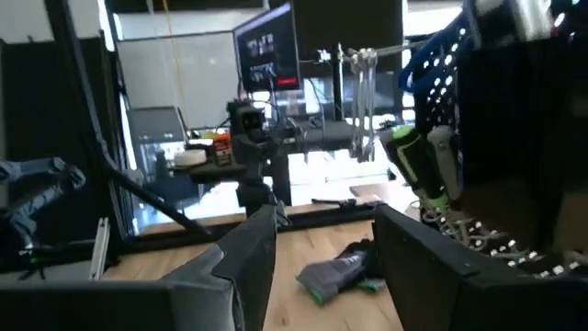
Determine whether the point at (x=478, y=233) or the point at (x=37, y=63) is closer to the camera.
the point at (x=478, y=233)
camera to the point at (x=154, y=36) distance pls
2.70 m
Is the point at (x=170, y=120) farther from the camera than the point at (x=31, y=89)?
yes
So how far is the point at (x=247, y=160) from the point at (x=31, y=89)?
1.69 m
Which is the more distant of the point at (x=247, y=160) and the point at (x=31, y=56)?
the point at (x=31, y=56)
So how far is the point at (x=478, y=233) from the point at (x=37, y=63)?
2.10 m
Estimate, in the real 3D scene, the distance from the point at (x=31, y=56) to the point at (x=154, y=36).
1.29 m
